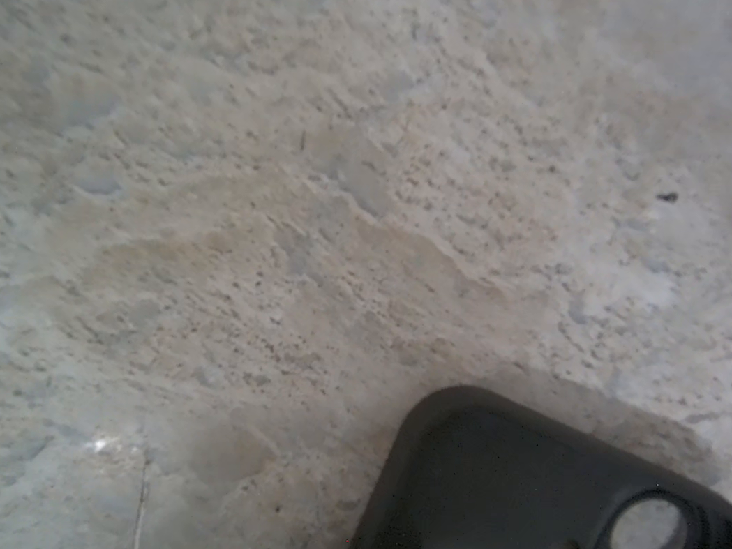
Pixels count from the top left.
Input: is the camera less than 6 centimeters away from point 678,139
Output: no
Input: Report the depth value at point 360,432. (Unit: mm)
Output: roughly 90 millimeters
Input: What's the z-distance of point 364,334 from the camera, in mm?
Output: roughly 89 millimeters
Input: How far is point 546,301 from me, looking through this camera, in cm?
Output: roughly 9.2 centimeters
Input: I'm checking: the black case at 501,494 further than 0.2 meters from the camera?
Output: no
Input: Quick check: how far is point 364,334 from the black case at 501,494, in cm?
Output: roughly 4.2 centimeters
